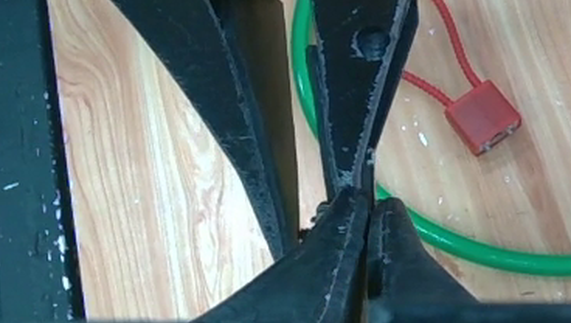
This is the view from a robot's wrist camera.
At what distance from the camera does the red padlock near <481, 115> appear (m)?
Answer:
~0.367 m.
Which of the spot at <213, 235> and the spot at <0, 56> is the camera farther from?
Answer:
The spot at <0, 56>.
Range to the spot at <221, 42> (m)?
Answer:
~0.138 m.
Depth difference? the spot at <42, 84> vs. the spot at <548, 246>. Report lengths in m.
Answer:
~0.095 m.
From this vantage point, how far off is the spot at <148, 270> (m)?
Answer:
~0.401 m.
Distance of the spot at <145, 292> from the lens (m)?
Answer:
~0.398 m.
